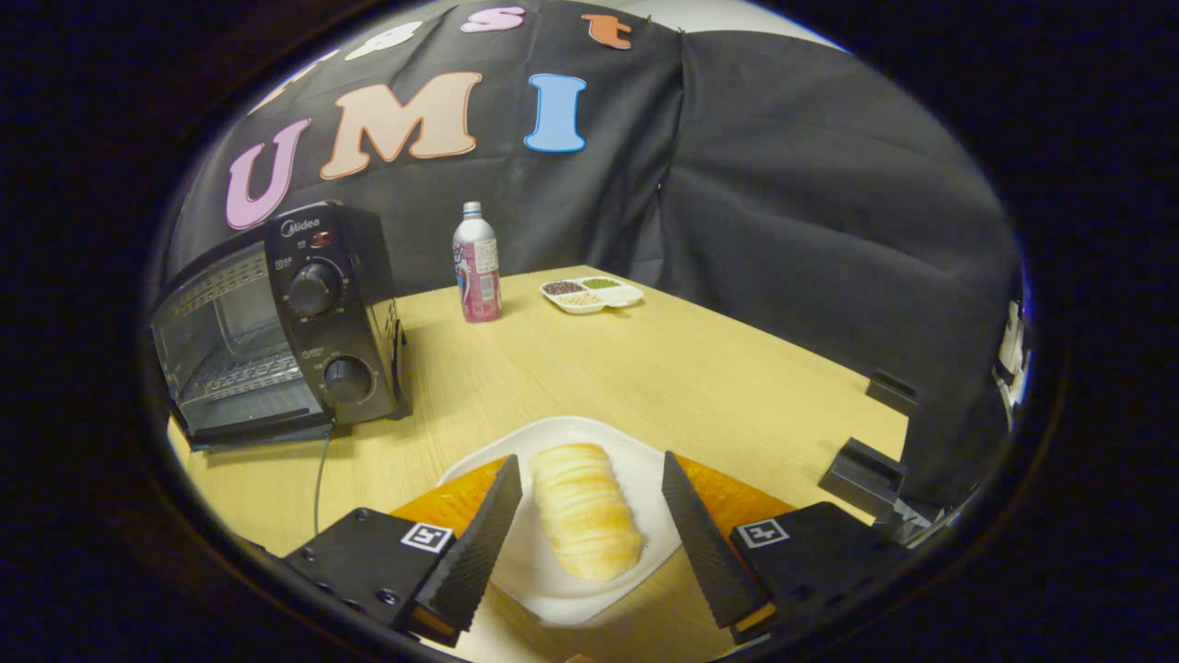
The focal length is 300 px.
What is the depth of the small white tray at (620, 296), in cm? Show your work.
Actual size ≈ 16.0 cm
Opposite edges: (549, 299), (638, 289)
Size in the image = √((638 - 549)² + (299 - 289)²) = 90 px
Distance from the camera = focal length × actual size / size in the image = 300 × 16.0 / 90 = 53.3 cm
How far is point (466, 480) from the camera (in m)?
0.114
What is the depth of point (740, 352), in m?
0.369
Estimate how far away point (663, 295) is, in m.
0.577
